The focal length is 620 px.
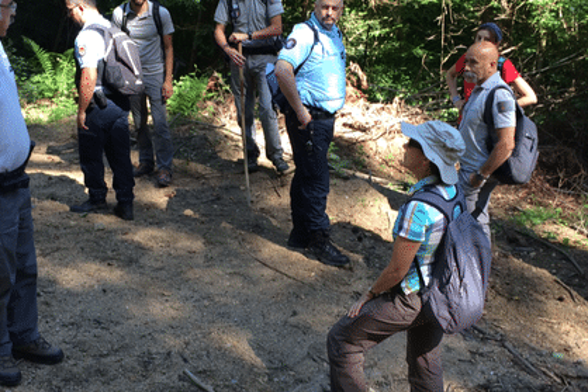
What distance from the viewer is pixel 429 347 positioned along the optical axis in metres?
3.26

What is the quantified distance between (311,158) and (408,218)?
256cm

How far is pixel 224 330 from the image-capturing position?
460cm

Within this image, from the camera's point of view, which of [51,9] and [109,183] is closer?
[109,183]

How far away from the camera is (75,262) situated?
209 inches

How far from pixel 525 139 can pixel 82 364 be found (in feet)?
11.6

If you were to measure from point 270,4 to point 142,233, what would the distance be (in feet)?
9.54

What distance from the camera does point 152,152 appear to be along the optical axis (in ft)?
24.7

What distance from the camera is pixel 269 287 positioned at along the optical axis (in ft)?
17.4

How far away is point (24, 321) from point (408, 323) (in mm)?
2349

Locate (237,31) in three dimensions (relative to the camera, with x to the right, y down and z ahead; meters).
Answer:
(-0.64, -1.85, 6.96)

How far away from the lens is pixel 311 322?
4.86m

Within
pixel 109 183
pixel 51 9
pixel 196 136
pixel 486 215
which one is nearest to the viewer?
pixel 486 215

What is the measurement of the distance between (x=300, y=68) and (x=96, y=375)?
2.86 m

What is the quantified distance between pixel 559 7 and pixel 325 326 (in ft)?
24.9

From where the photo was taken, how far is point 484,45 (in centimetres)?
478

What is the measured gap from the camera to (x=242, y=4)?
6.89m

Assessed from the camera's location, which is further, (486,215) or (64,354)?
(486,215)

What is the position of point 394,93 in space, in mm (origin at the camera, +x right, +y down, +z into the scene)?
(1816, -1860, 11297)

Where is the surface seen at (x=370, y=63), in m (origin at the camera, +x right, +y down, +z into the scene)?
(1.54, -2.66, 12.54)

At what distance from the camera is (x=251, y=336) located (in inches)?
180

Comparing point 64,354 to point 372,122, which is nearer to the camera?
point 64,354

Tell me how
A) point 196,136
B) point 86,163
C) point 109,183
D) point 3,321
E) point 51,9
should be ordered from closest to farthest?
point 3,321, point 86,163, point 109,183, point 196,136, point 51,9
